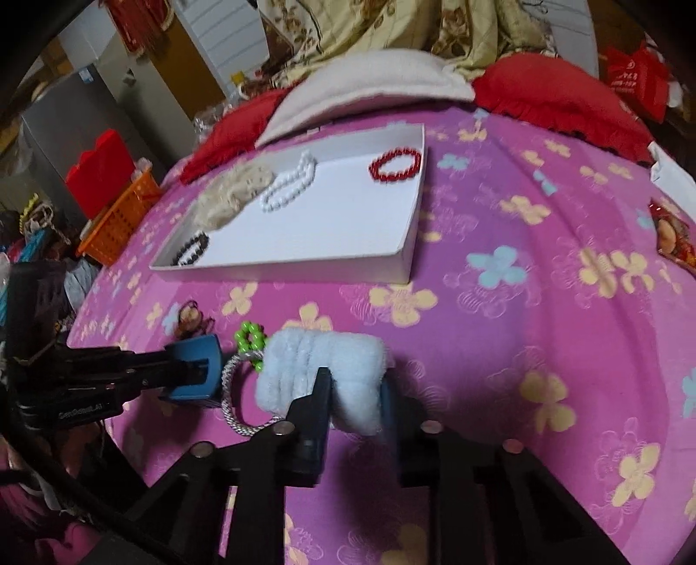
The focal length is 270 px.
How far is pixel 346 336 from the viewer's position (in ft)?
0.41

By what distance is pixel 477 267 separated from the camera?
16.6 centimetres

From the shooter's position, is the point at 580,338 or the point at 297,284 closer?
the point at 580,338

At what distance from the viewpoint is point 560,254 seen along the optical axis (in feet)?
0.48

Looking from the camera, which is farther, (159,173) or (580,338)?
(159,173)

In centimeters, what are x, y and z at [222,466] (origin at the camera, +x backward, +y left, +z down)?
(-6.2, 3.8, 4.7)

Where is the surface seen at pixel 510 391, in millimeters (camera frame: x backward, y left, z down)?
(-118, -84, 43)

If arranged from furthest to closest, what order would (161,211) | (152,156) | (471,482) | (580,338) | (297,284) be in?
(152,156) → (161,211) → (297,284) → (580,338) → (471,482)

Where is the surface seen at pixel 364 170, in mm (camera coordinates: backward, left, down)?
(-277, -16, -158)

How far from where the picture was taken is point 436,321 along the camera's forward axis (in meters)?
0.16

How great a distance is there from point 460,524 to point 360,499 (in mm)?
94

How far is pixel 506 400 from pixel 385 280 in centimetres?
10.9

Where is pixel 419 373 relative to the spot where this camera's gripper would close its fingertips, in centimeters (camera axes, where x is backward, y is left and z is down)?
(-1.5, -3.8, 0.0)

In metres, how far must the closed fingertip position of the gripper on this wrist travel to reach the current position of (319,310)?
0.07

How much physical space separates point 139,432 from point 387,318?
0.874 ft

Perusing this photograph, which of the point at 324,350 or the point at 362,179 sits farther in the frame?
the point at 362,179

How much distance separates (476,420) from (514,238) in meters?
0.13

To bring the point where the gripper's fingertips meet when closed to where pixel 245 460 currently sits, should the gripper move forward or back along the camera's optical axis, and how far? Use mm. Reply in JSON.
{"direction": "back", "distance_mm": 68}

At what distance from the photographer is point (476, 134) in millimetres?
262

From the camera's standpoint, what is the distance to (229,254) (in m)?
0.28

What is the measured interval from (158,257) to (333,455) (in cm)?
34.2

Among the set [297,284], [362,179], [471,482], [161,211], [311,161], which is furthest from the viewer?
[161,211]

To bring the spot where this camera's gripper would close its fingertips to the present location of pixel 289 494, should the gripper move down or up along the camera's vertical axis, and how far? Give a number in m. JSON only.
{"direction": "down", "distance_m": 0.073}

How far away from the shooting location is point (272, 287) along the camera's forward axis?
223 millimetres

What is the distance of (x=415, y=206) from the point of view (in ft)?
0.58

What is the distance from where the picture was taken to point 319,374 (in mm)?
113

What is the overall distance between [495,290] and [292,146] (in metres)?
0.44
